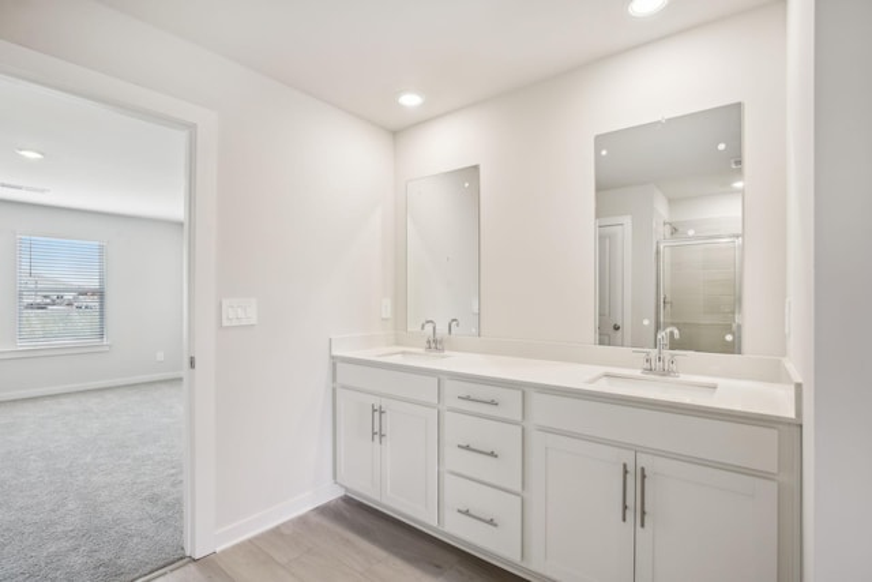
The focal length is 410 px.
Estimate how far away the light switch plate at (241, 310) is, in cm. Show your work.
Endpoints: (220, 312), (258, 312)
Actual size ≈ 19.2 cm
Apparent size = 258 − 220 = 38 px
Distance from the camera = focal length × actual size / apparent size = 410 × 19.2 / 38 = 207.2 cm
